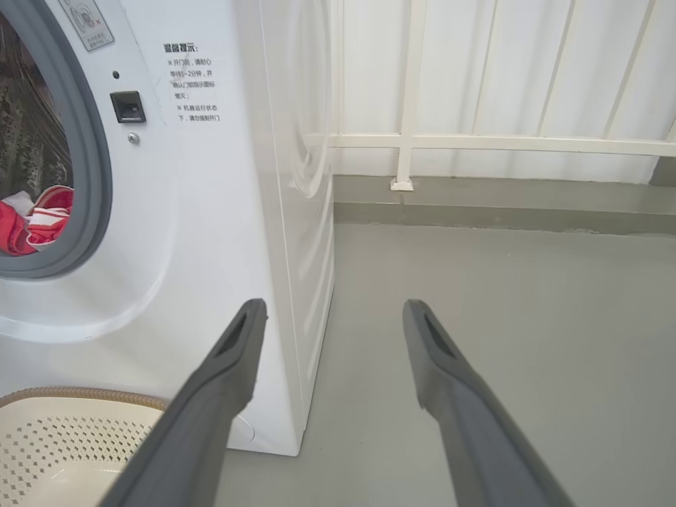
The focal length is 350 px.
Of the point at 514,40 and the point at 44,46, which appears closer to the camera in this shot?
the point at 44,46

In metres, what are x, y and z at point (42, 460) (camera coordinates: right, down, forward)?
(-0.430, 0.300, 0.446)

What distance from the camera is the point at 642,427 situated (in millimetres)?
525

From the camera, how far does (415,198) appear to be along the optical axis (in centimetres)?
114.6

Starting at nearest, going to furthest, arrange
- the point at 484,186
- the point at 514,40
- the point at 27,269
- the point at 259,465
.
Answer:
the point at 27,269 → the point at 259,465 → the point at 514,40 → the point at 484,186

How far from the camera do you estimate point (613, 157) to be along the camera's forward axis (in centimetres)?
122.2

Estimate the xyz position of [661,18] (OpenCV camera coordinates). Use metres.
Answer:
(0.905, -0.658, 0.995)

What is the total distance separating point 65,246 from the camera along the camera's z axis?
0.330 m

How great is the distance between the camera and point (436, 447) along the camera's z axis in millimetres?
502

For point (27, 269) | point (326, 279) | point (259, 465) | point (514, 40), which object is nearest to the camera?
point (27, 269)

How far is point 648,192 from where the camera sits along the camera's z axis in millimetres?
1167

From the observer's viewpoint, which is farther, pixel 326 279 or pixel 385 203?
pixel 385 203

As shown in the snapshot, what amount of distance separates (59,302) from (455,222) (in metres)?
1.021

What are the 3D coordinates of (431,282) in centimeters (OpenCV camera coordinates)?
(23.0, 7.1, 87.2)

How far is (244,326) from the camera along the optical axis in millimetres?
92

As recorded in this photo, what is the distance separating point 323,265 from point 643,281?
32.13 inches

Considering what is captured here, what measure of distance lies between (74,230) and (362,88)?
3.317ft

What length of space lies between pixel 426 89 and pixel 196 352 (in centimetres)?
108.0

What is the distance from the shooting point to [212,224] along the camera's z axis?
28.1 cm

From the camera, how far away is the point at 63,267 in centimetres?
34.6

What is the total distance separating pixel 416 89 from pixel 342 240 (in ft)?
1.642

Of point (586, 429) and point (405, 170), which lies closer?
point (586, 429)

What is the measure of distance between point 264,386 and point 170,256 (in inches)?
7.19
